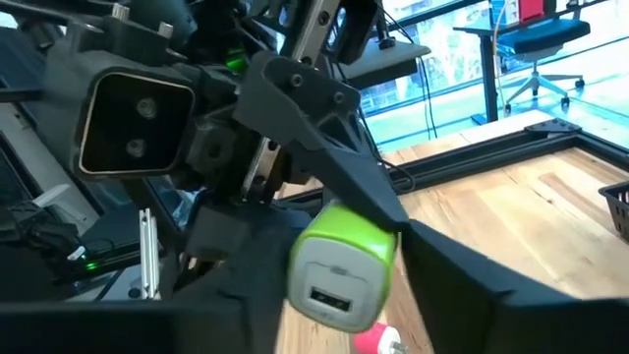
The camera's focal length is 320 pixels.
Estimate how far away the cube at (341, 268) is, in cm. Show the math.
Physical size ≈ 3.3 cm
Endpoints: (315, 321), (366, 220)
Size in pixels = √((366 - 315)² + (321 - 220)²) = 113 px
Depth = focal length · physical size / size in pixels = 320 · 3.3 / 113 = 9.3 cm
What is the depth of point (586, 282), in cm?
31.0
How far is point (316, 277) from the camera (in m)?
0.090
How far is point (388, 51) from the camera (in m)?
1.052
